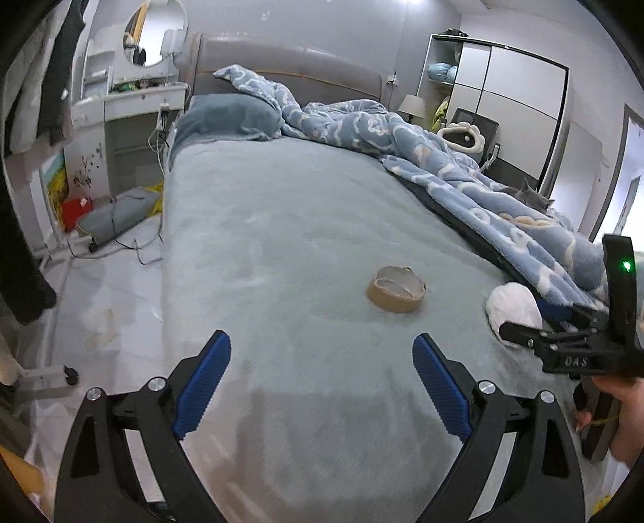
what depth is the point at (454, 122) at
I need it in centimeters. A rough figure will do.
166
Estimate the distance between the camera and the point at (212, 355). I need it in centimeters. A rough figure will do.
9
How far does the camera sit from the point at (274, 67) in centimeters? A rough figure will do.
117
